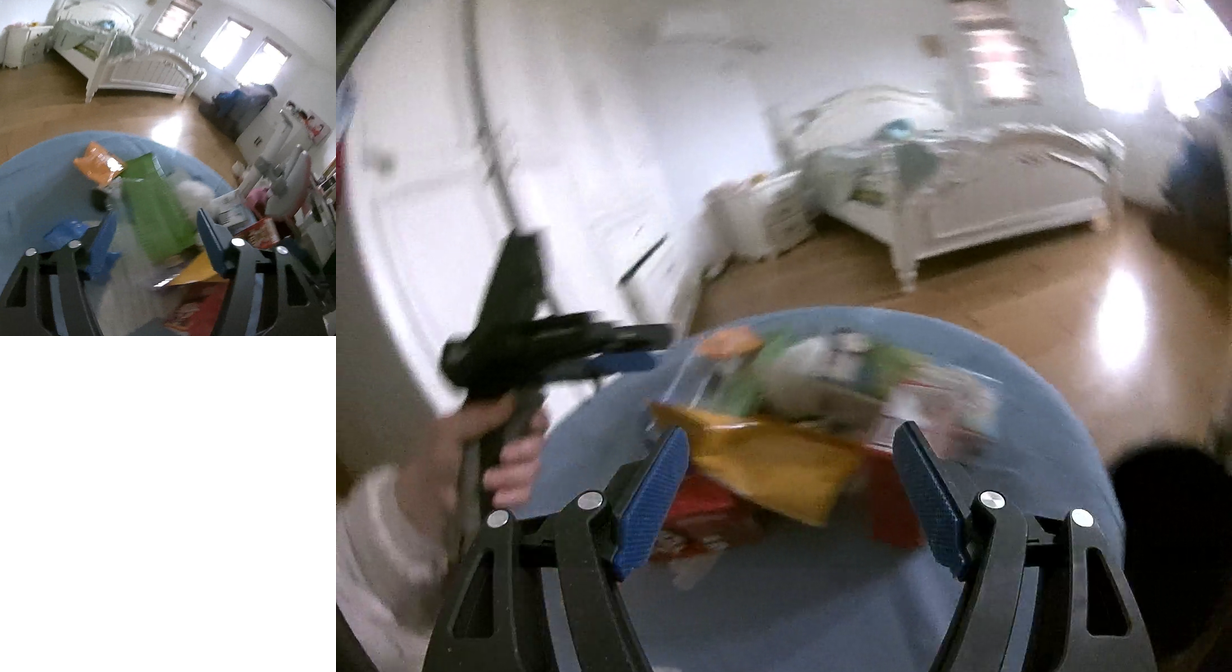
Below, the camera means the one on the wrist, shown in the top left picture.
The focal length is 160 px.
[request] Which is more close to camera, the orange bag at (99, 165) or the wooden floor at (31, 116)?
[reply] Looking at the orange bag at (99, 165) and the wooden floor at (31, 116), the camera sits closer to the orange bag.
[request] Which is more close to camera, the blue wrapper at (65, 231) or the red box at (258, 233)?
[reply] Looking at the blue wrapper at (65, 231) and the red box at (258, 233), the camera sits closer to the blue wrapper.
[request] Which is more close to camera, the white bed at (134, 65) or the green packet at (155, 212)?
[reply] Looking at the white bed at (134, 65) and the green packet at (155, 212), the camera sits closer to the green packet.
[request] Which is more close to camera, the white crumpled wad at (194, 191) or the spot at (96, 178)?
[reply] Looking at the white crumpled wad at (194, 191) and the spot at (96, 178), the camera sits closer to the spot at (96, 178).
[request] Which is more close to camera, the spot at (130, 182) or the spot at (130, 85)?
[reply] Looking at the spot at (130, 182) and the spot at (130, 85), the camera sits closer to the spot at (130, 182).
[request] Which is more close to camera, the spot at (213, 68) or the spot at (65, 172)?
[reply] Looking at the spot at (213, 68) and the spot at (65, 172), the camera sits closer to the spot at (65, 172).
